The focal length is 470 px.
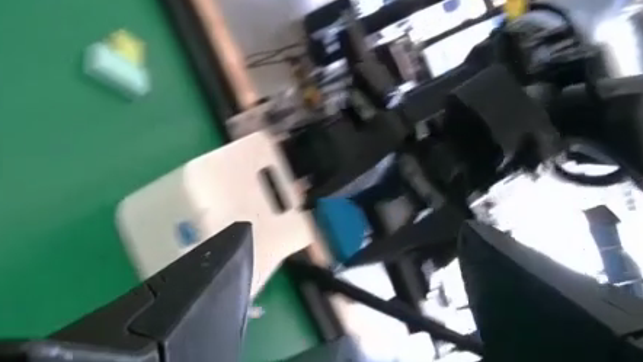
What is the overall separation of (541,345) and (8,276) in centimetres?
31.5

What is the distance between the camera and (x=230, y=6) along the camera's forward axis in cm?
295.2

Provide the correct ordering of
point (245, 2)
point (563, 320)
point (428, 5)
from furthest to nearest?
point (245, 2)
point (428, 5)
point (563, 320)

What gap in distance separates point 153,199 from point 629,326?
0.357 metres

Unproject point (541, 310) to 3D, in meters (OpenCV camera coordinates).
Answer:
(0.034, 0.020, 0.074)

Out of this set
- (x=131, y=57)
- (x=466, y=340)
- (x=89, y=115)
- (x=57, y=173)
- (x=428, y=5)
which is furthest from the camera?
(x=428, y=5)

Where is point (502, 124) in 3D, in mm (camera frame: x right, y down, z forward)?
(99, -31, 259)

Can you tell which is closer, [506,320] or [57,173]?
[506,320]

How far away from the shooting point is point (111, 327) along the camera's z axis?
61mm

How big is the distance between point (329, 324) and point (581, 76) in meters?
0.460

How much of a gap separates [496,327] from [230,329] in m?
0.049

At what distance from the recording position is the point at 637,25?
315.2cm

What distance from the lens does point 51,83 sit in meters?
0.368

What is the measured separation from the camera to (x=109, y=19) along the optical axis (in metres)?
0.464

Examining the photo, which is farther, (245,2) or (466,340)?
(245,2)

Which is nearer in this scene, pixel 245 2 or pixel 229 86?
pixel 229 86

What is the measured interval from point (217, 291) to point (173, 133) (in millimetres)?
453

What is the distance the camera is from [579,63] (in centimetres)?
32.1

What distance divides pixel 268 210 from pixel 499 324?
44.8 cm

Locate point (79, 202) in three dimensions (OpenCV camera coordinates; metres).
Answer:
(-0.187, 0.017, 0.357)

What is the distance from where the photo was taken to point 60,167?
352mm

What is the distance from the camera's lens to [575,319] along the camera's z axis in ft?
0.217

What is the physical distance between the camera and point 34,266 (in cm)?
30.7
